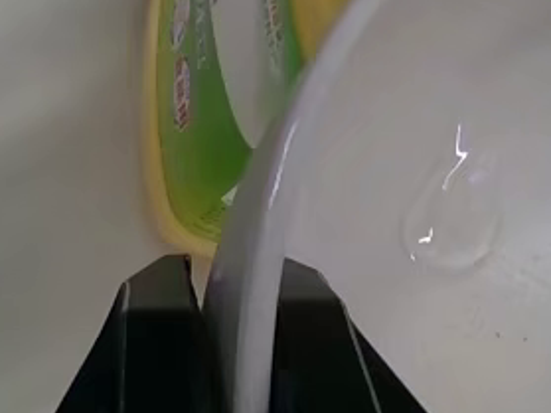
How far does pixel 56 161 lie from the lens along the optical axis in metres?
0.269

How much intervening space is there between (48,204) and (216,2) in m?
0.103

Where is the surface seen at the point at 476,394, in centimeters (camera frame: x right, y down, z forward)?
(3.5, 3.3, 14.0)

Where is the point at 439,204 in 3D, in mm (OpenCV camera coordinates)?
(27, 0, 134)

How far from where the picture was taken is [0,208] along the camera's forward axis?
0.255m

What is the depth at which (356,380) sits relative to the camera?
2.72 inches

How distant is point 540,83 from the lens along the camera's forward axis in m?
0.131

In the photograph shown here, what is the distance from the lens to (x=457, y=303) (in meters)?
0.140

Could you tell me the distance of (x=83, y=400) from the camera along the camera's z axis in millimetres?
67

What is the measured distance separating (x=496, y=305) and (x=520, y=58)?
0.044 metres

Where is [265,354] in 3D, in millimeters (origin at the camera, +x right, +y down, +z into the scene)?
(-1, 13, 70)

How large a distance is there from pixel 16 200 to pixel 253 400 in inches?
8.27

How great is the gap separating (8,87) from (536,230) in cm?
19.4

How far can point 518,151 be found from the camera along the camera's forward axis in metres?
0.137

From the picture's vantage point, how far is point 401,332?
0.134m

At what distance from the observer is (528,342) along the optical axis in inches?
5.70
